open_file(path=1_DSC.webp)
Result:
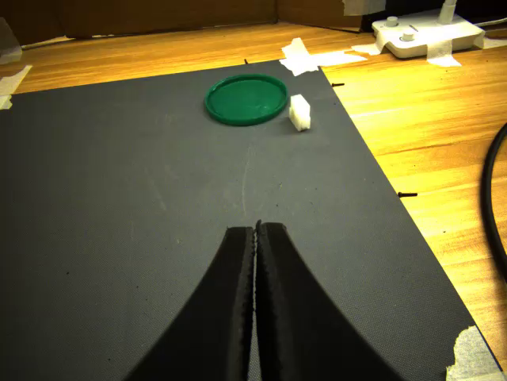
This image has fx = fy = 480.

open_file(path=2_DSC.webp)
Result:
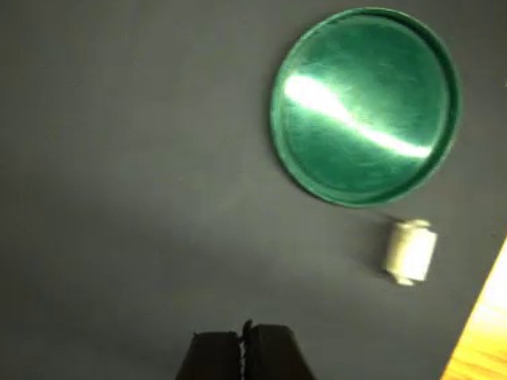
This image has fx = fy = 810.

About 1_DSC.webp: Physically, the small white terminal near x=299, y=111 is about 1.2 in in length.
